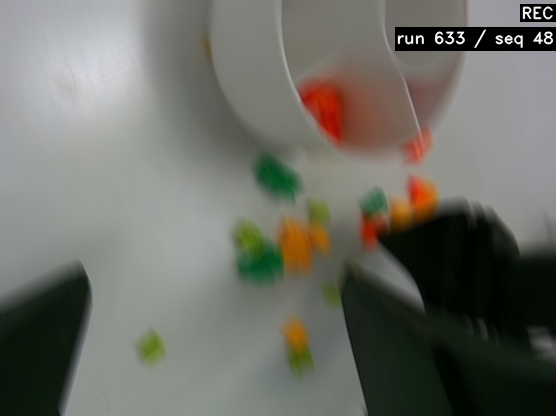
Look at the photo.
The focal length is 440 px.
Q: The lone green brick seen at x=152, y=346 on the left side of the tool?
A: Yes.
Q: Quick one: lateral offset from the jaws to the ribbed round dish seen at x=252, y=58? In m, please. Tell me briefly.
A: Something like 0.018m to the right.
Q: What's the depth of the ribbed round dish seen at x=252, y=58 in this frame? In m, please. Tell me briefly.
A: Around 0.232m.
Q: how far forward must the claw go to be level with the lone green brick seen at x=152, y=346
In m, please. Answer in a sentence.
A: The lone green brick seen at x=152, y=346 is 0.052m ahead.
